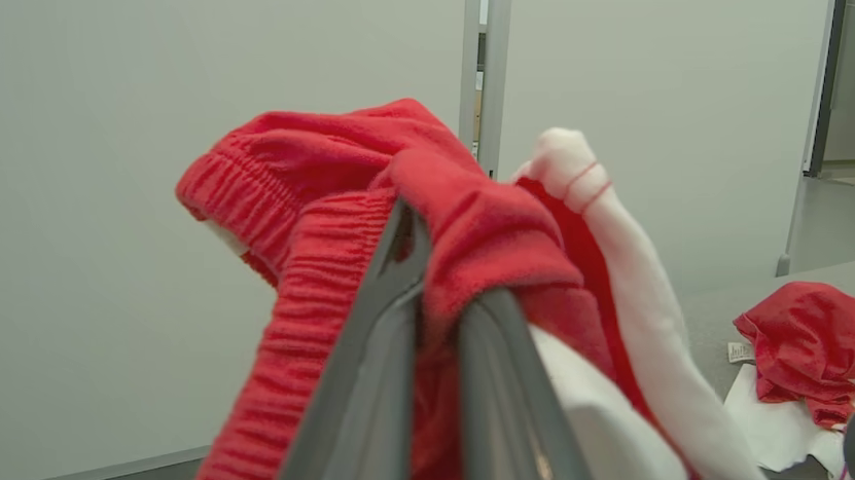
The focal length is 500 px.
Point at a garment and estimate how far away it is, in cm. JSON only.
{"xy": [818, 332], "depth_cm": 47.3}
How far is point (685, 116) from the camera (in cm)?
105.8
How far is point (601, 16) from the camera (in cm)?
92.5
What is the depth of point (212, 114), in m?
0.691
